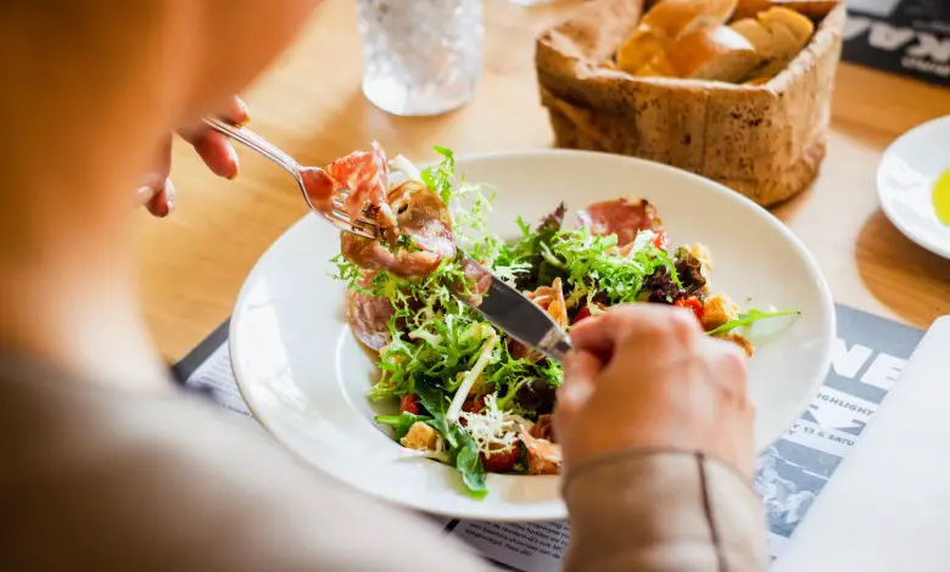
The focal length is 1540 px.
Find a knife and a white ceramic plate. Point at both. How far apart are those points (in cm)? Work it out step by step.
Knife: pixel (514, 312), depth ≈ 70.1 cm
White ceramic plate: pixel (337, 370), depth ≈ 75.6 cm
Gap in the image plane ≈ 9.0 cm
Depth gap = 75.6 - 70.1 = 5.5 cm
Distance = √(gap in the image plane² + depth gap²) = √(9.0² + 5.5²) = 10.5 cm
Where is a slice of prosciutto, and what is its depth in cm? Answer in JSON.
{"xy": [413, 225], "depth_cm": 73.5}
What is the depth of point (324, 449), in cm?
69.0
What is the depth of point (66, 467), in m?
0.43
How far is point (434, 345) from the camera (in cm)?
74.5
